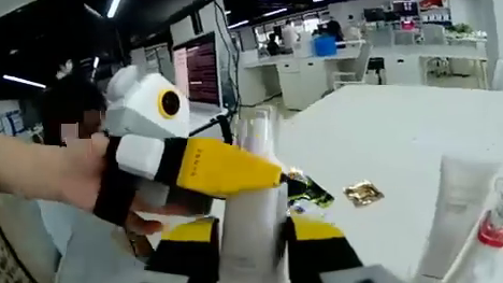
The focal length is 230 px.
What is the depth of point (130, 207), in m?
0.163
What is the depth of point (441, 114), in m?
0.568
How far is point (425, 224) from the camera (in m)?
0.255
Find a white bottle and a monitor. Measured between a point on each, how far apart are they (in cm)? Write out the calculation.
White bottle: at (252, 265), depth ≈ 8.5 cm
Monitor: at (197, 75), depth ≈ 73.2 cm
Offset in the image plane ≈ 28.1 cm
Depth offset = 73.2 - 8.5 = 64.7 cm
Total distance = sqrt(offset in the image plane^2 + depth offset^2) = sqrt(28.1^2 + 64.7^2) = 70.5 cm
